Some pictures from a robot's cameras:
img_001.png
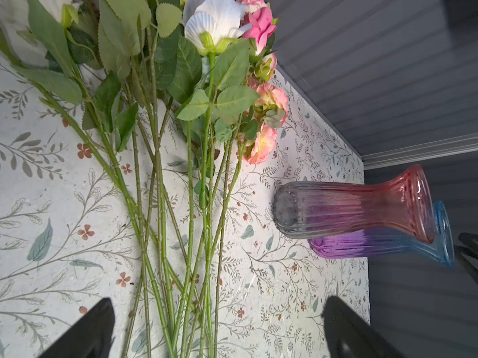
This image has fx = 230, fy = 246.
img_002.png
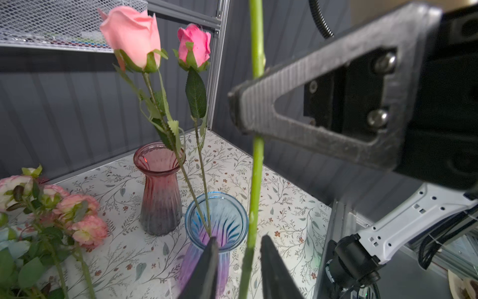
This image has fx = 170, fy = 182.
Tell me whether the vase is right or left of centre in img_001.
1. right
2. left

1. right

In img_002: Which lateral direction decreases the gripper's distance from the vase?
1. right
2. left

2. left

